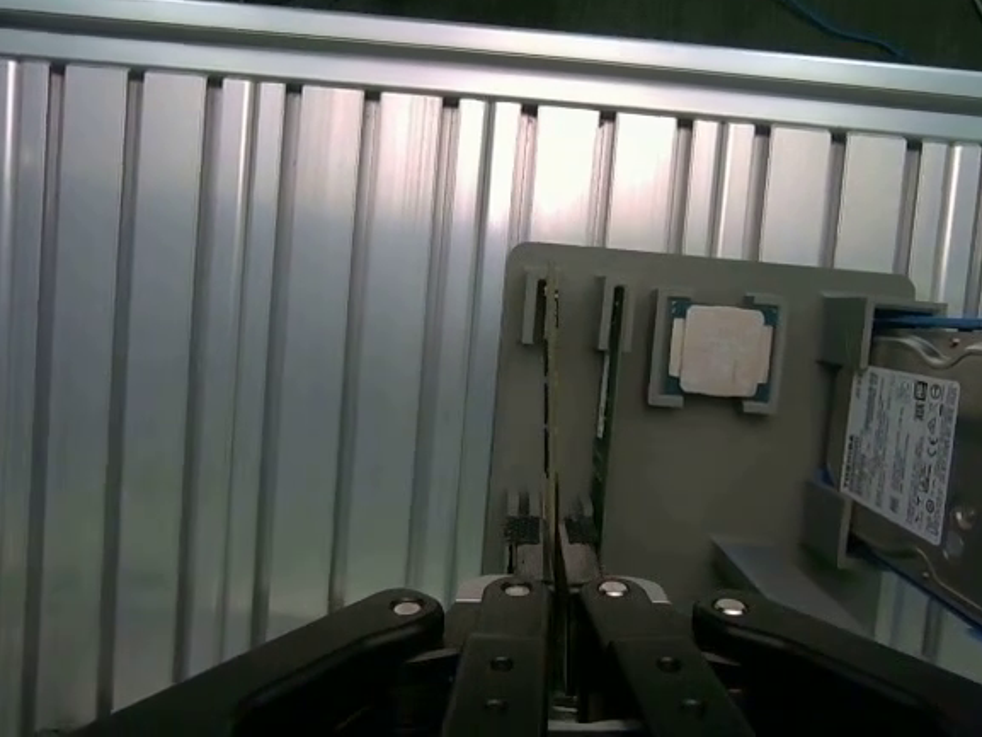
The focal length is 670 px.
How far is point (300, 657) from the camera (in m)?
0.085
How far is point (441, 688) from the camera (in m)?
0.097
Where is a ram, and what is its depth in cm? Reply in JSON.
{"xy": [601, 433], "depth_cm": 32.4}
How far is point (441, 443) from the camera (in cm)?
34.4
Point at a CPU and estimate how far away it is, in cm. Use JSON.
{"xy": [722, 349], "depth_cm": 32.2}
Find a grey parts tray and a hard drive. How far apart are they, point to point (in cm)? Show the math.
Grey parts tray: at (681, 499), depth ≈ 33.8 cm
Hard drive: at (938, 463), depth ≈ 24.8 cm
Difference across the image ≈ 8.1 cm
Depth difference = 33.8 - 24.8 = 9.0 cm
Distance = √(difference across the image² + depth difference²) = √(8.1² + 9.0²) = 12.1 cm
